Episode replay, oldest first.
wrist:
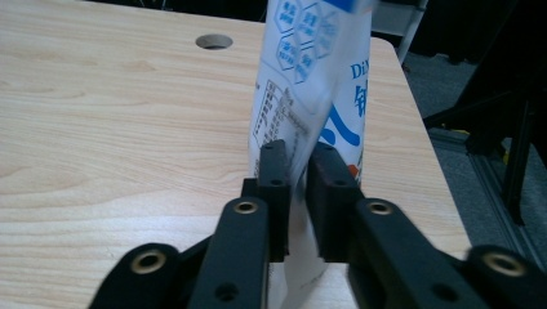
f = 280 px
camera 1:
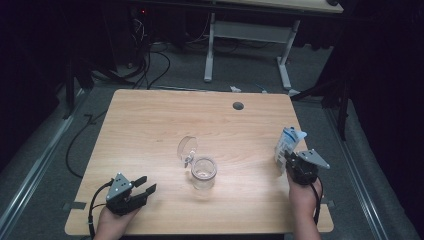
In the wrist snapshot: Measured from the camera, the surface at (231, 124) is 25.9 centimeters away.
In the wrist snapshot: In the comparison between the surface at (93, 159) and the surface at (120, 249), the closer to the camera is the surface at (120, 249).
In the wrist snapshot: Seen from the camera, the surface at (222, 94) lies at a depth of 29.1 centimeters.
